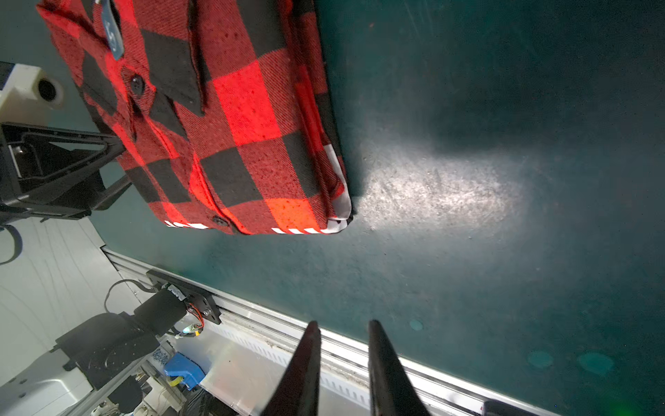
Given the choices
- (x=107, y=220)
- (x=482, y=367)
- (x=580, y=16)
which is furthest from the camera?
(x=107, y=220)

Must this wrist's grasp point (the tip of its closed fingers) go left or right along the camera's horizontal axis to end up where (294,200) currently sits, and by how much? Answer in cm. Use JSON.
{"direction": "left", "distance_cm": 2.7}

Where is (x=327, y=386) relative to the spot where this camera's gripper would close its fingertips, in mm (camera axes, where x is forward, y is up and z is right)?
(242, -198, -12)

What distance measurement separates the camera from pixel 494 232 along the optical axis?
0.457 ft

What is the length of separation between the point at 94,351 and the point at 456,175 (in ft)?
1.56

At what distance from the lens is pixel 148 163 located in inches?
8.90

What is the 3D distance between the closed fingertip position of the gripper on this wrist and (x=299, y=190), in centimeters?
8.0

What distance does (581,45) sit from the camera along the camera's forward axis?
3.64 inches

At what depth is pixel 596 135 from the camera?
10.2 cm

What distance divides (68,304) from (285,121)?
77.1cm

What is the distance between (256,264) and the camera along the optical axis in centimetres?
27.9

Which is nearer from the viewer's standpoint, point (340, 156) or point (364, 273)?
point (340, 156)

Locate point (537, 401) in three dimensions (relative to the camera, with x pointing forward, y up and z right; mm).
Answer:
(181, -146, 157)

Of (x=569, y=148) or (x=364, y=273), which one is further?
(x=364, y=273)

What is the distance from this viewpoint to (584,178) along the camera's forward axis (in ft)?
0.36

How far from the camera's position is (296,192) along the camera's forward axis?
0.486 feet

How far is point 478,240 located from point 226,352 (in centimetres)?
55.1

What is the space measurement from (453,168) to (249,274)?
0.872ft

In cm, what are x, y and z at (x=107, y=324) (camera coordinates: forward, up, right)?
(34.0, -16.7, -33.4)

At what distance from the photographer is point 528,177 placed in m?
0.12

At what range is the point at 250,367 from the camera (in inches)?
18.25

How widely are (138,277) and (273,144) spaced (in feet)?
2.04

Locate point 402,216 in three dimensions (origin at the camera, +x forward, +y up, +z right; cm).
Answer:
(16.2, -0.9, 4.6)

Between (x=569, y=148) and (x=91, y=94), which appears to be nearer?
(x=569, y=148)

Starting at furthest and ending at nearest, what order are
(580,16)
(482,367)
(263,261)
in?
(263,261), (482,367), (580,16)

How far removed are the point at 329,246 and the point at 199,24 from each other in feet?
0.54

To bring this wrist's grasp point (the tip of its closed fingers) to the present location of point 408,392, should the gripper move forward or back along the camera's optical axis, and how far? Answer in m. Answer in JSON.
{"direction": "back", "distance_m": 0.029}
